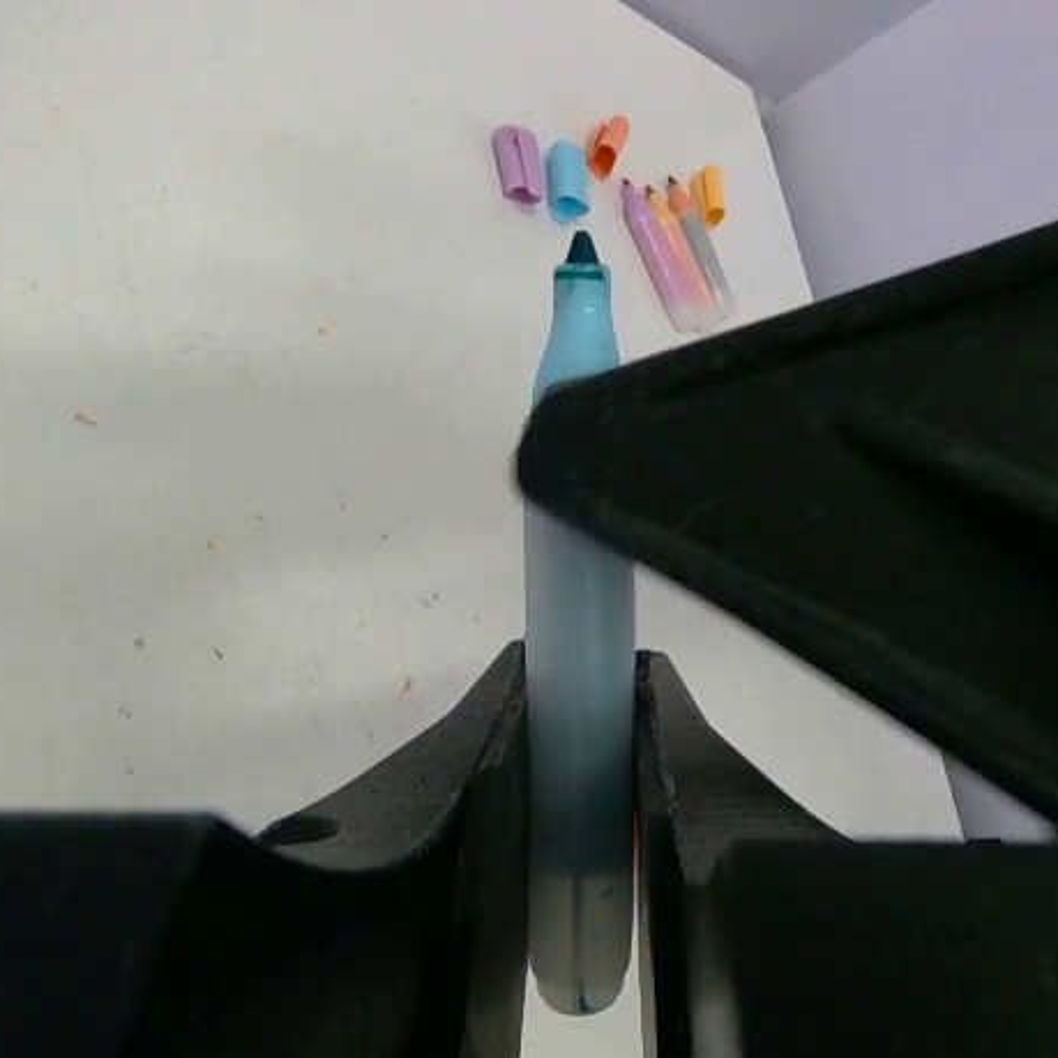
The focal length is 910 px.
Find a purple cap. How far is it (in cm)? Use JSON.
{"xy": [517, 150], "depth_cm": 48.5}
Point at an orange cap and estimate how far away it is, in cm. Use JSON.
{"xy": [602, 148], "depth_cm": 55.0}
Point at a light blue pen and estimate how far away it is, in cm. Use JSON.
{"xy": [577, 582], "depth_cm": 11.1}
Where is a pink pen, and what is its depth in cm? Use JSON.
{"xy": [664, 266], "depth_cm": 57.9}
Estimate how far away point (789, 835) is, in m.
0.076
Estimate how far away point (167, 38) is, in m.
0.352
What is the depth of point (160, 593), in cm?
29.7
